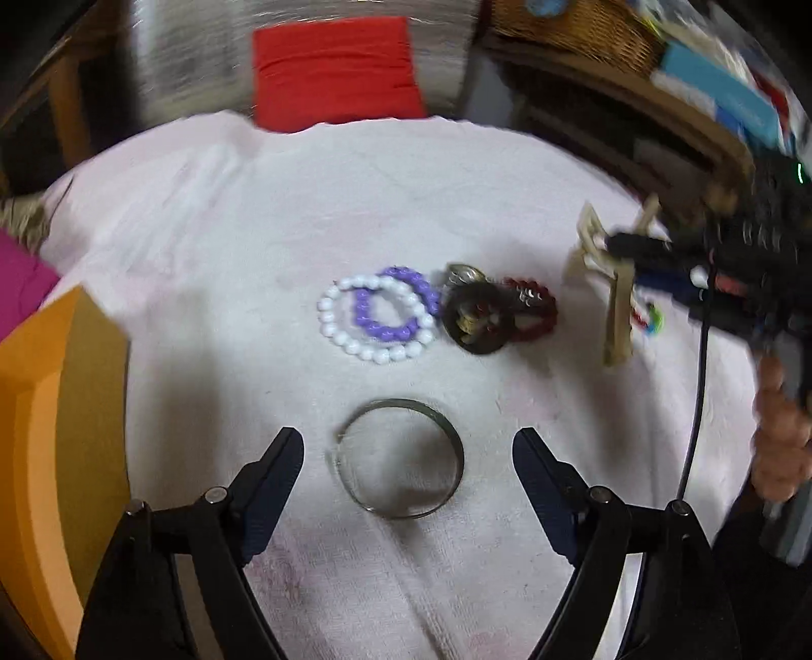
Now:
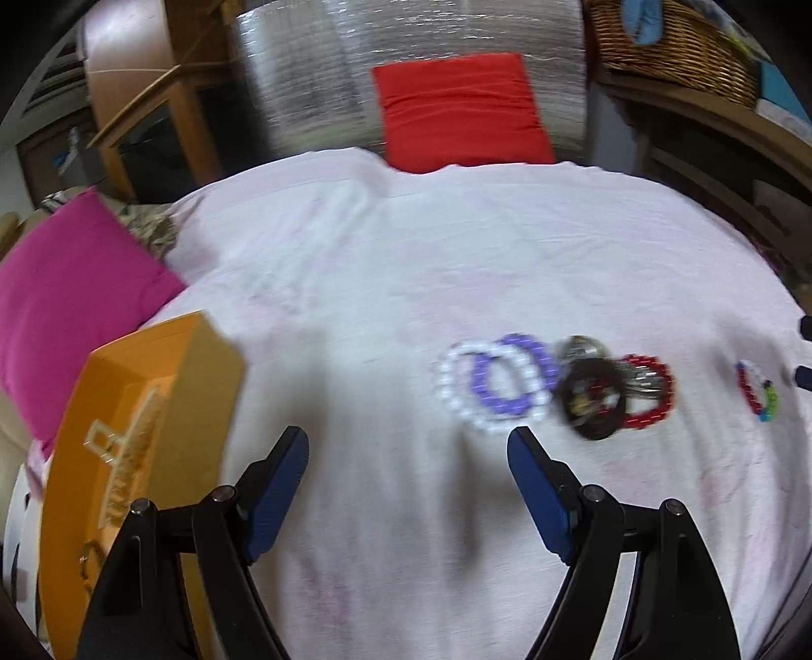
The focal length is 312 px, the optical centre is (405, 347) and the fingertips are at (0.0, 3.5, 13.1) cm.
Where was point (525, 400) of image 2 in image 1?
[410, 326]
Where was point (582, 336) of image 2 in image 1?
[459, 265]
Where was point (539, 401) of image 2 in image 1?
[424, 325]
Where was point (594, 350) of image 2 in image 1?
[472, 276]
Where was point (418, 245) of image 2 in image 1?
[291, 197]
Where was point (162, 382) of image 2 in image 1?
[50, 378]
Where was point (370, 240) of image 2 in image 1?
[242, 197]
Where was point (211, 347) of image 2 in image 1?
[95, 320]
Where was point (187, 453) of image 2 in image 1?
[92, 444]
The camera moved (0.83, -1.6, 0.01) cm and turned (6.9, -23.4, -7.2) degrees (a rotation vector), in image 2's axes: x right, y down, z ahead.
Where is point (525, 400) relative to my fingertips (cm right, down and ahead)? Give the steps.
Same point in image 1: (410, 326)
Lens distortion: too large to triangulate
Estimated depth: about 17.0 cm
Right of the camera: about 7.0 cm
Down from the camera: about 3.0 cm
From the fingertips = (right, down, depth) - fingertips = (7.0, 3.0, 17.0) - (0.0, 3.5, 13.1) = (7.0, -0.5, 3.9) cm
Would the fingertips close on that exact spot? no
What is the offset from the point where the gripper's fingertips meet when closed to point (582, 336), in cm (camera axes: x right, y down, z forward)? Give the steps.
Same point in image 1: (459, 265)
Lens distortion: too large to triangulate
Estimated depth: about 18.6 cm
Right of the camera: about 11.9 cm
Down from the camera: about -0.7 cm
From the fingertips = (right, down, depth) - fingertips = (11.9, -0.7, 18.6) - (0.0, 3.5, 13.1) = (11.9, -4.2, 5.5) cm
Would the fingertips close on that exact spot? no
